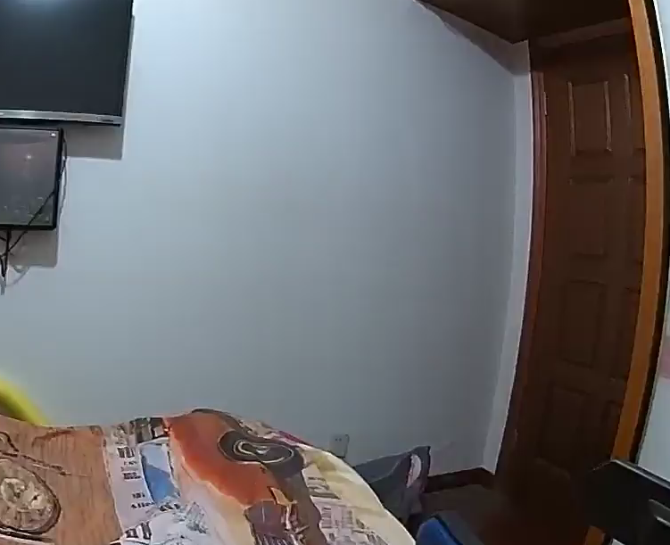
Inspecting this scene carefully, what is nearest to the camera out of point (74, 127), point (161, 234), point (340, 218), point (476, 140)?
point (74, 127)

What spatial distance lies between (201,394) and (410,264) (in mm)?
926

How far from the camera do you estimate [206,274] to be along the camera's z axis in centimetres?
165.9

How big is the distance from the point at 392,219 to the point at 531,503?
1306 mm

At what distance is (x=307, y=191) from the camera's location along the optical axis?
72.12 inches

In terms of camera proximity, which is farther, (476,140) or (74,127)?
(476,140)

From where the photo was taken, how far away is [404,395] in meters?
2.121

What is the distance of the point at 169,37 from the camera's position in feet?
5.123

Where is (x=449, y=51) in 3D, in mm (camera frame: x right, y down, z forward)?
(527, -935, 2176)

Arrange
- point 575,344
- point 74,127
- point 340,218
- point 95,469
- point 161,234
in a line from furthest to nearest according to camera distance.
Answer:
1. point 575,344
2. point 340,218
3. point 161,234
4. point 74,127
5. point 95,469

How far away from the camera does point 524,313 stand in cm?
232.3

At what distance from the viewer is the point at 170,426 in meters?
0.970

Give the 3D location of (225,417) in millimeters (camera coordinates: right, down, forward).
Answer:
(-206, 276, 1008)

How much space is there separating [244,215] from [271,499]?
108.5 cm

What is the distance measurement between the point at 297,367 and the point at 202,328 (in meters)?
0.371

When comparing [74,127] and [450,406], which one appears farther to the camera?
[450,406]

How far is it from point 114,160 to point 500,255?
64.64 inches

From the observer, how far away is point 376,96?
197.3 cm

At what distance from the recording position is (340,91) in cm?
188.9

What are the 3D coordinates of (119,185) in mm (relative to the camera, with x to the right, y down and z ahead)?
(-611, -269, 1502)

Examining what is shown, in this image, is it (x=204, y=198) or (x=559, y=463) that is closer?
(x=204, y=198)

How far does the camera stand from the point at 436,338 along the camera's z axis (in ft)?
7.176

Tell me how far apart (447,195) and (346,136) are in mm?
512
